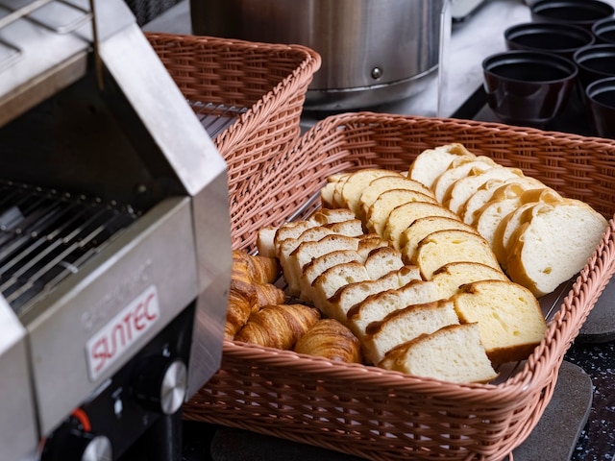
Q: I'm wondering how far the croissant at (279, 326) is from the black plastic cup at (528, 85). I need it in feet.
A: About 1.7 feet.
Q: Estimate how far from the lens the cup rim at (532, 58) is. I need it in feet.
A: About 5.5 feet.
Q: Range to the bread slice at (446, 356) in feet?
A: It's roughly 3.8 feet from the lens.
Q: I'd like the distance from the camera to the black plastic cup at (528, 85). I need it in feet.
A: It's about 5.2 feet away.
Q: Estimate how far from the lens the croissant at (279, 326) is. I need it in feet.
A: The depth is 4.0 feet.
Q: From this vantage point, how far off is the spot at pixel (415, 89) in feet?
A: It's roughly 5.4 feet from the lens.
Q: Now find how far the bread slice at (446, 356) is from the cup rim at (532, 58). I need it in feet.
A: approx 2.0 feet
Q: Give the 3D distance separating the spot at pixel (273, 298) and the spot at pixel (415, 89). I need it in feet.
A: Roughly 1.5 feet in a straight line.
